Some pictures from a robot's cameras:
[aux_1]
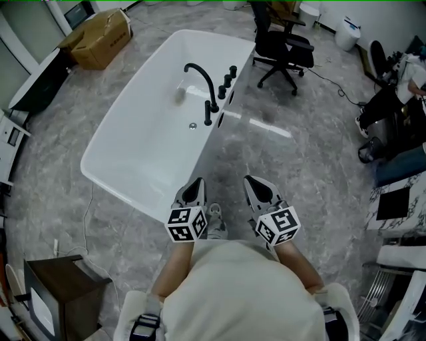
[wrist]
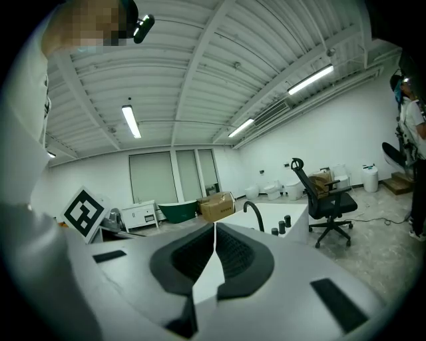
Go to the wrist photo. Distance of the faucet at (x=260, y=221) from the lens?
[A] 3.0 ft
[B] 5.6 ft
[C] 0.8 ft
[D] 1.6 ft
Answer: [D]
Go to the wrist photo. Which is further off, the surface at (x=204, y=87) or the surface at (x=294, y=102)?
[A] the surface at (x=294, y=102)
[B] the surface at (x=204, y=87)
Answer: [A]
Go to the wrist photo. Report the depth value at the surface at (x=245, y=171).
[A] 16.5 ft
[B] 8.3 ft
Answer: [A]
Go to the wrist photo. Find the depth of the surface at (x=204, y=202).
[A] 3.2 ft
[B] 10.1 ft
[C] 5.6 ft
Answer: [B]
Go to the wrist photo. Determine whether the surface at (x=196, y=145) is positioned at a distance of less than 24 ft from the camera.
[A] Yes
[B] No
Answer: [A]
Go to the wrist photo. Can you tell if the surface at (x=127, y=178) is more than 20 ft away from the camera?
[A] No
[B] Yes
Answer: [A]
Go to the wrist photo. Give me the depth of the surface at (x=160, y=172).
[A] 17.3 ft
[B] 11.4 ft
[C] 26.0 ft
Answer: [B]
